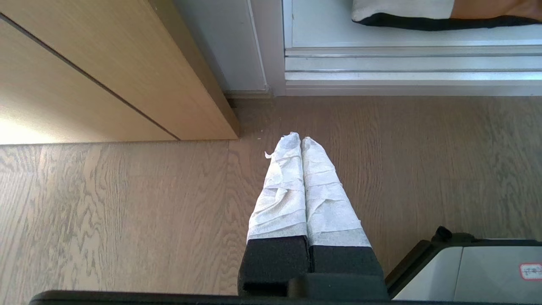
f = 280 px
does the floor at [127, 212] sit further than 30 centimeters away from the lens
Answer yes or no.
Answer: yes
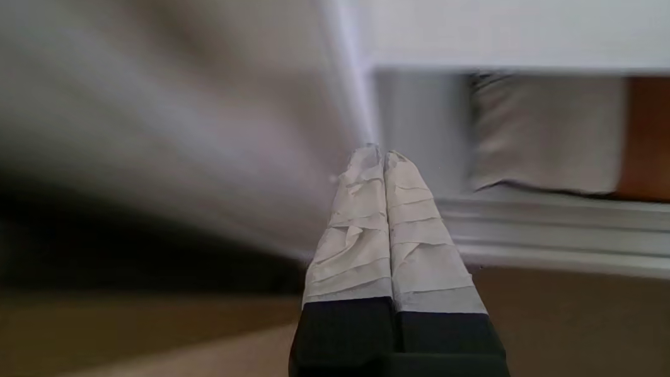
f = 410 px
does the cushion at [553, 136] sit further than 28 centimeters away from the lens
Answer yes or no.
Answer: yes
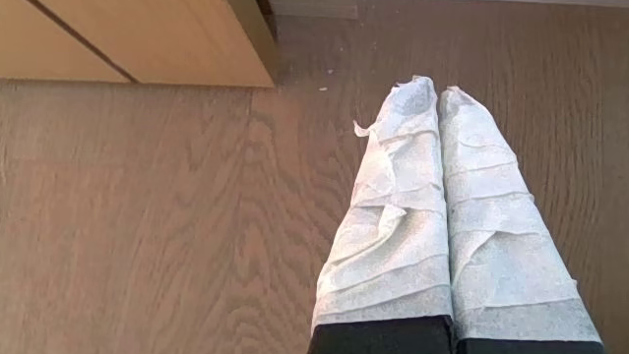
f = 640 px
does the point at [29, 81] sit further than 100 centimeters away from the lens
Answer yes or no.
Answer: no
